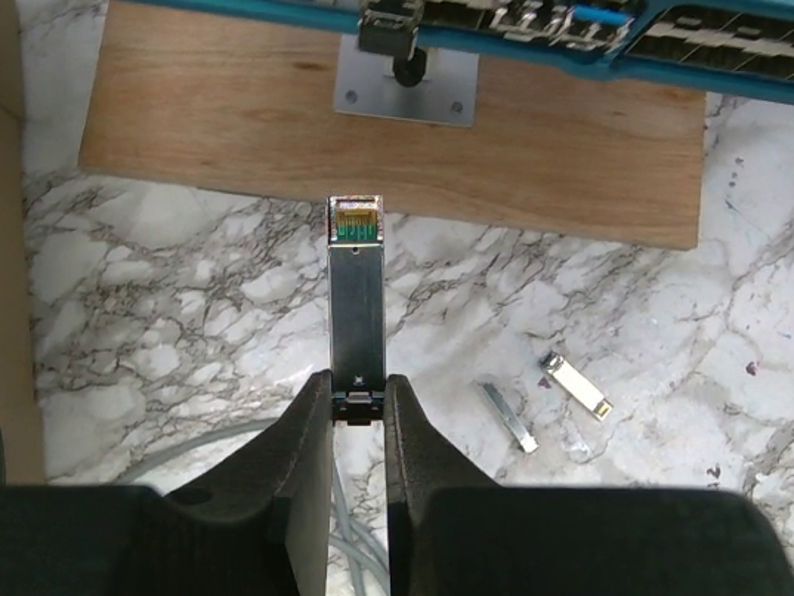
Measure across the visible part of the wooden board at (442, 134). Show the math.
Physical size: about 43.6 cm
Edges: (95, 85), (700, 172)
Size in the image = sqrt((700 - 95)^2 + (172 - 85)^2) = 611 px
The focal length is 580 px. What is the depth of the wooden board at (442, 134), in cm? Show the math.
Distance = focal length * physical size / size in the image = 580 * 43.6 / 611 = 41.4 cm
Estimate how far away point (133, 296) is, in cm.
40.4
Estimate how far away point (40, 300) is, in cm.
40.1
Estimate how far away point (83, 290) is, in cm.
40.3
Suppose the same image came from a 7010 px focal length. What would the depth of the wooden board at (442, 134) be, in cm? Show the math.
Distance = focal length * physical size / size in the image = 7010 * 43.6 / 611 = 500.2 cm
